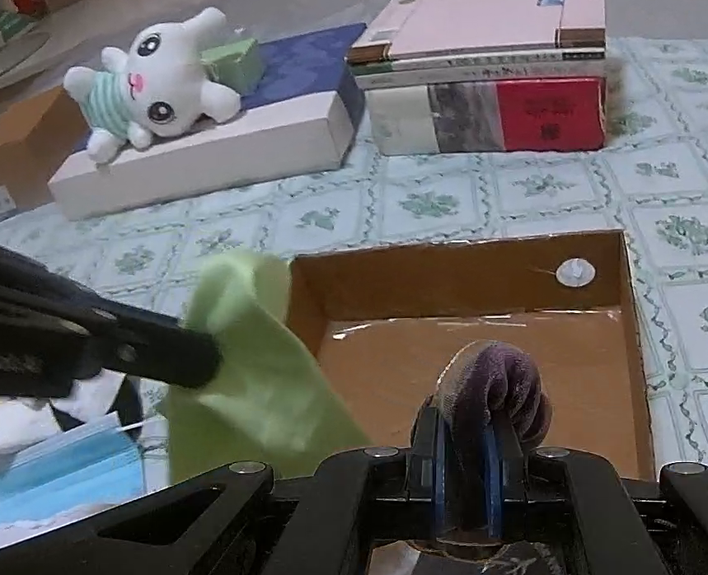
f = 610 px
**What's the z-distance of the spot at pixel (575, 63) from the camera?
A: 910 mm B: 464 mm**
B

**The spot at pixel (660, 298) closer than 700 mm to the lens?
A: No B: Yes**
B

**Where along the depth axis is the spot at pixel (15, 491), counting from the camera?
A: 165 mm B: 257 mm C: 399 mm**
C

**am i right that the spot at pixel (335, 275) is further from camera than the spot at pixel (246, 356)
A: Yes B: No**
A

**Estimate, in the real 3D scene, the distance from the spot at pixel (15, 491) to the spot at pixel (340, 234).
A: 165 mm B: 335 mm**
B

